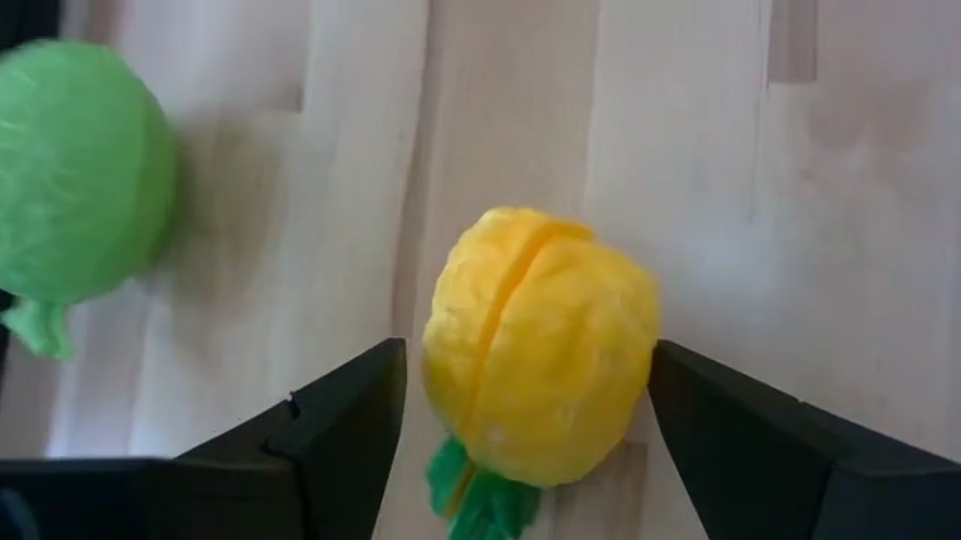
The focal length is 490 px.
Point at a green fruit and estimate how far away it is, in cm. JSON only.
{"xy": [80, 173], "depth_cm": 11.7}
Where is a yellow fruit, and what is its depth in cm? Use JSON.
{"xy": [452, 321], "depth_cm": 9.8}
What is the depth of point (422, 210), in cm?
14.0
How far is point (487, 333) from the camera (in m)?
0.094
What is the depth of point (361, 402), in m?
0.076
